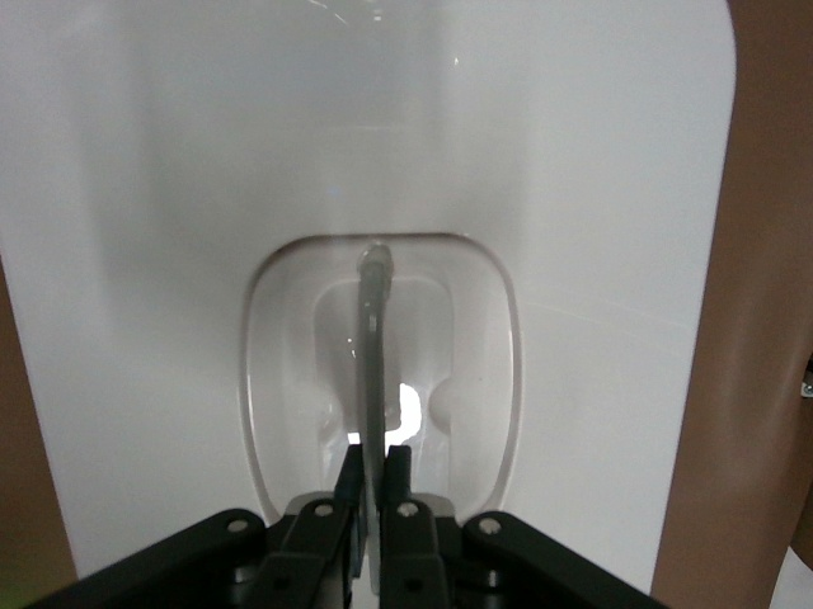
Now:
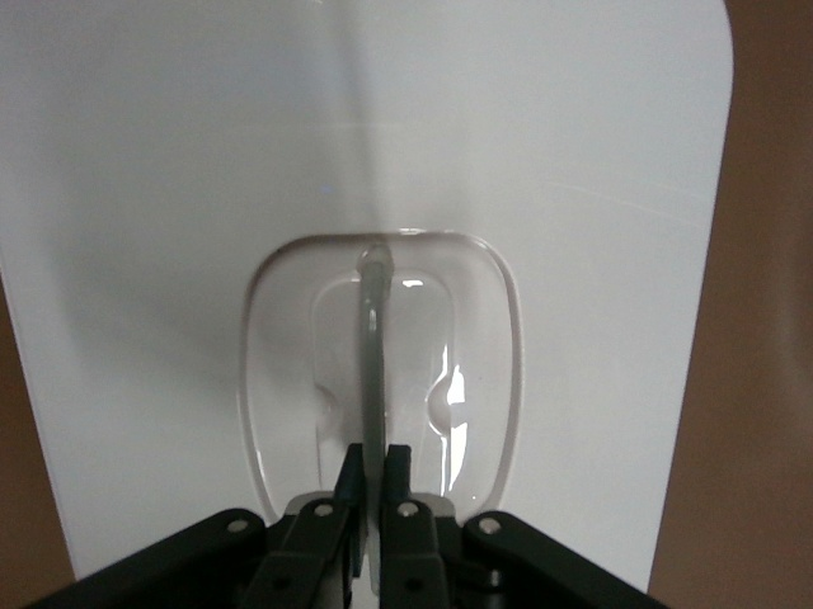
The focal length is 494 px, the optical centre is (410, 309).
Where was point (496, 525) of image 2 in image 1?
on the gripper
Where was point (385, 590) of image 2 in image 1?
on the gripper
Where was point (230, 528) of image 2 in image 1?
on the gripper
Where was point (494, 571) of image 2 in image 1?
on the gripper
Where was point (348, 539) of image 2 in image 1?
on the gripper
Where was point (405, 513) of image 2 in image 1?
on the gripper
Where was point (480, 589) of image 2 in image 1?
on the gripper
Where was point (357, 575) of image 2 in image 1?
on the gripper
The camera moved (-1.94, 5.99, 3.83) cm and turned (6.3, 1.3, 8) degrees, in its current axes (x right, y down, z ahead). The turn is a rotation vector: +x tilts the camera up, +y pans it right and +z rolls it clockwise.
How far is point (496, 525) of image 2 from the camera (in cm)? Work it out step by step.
Same point in image 1: it moves with the camera, so can't triangulate
Depth: about 10.9 cm
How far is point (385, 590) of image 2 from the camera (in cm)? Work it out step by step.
Same point in image 1: it moves with the camera, so can't triangulate
Depth: about 8.4 cm
